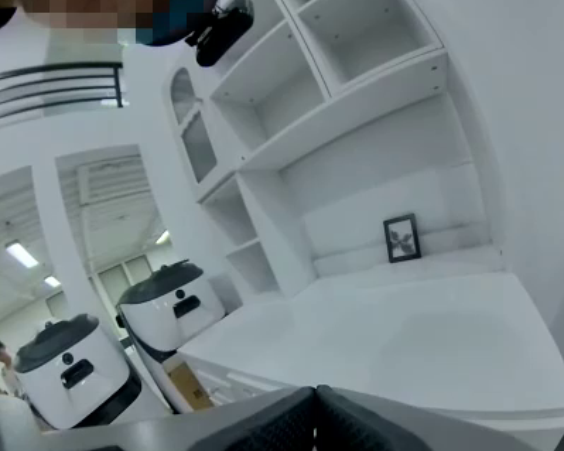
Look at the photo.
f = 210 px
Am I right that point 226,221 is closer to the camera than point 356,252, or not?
No.
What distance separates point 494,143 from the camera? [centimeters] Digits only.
32.9
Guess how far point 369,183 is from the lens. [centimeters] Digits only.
76.0
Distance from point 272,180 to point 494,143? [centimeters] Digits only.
76.5
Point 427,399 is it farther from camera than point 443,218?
No.
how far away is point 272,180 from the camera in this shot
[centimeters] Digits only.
93.1
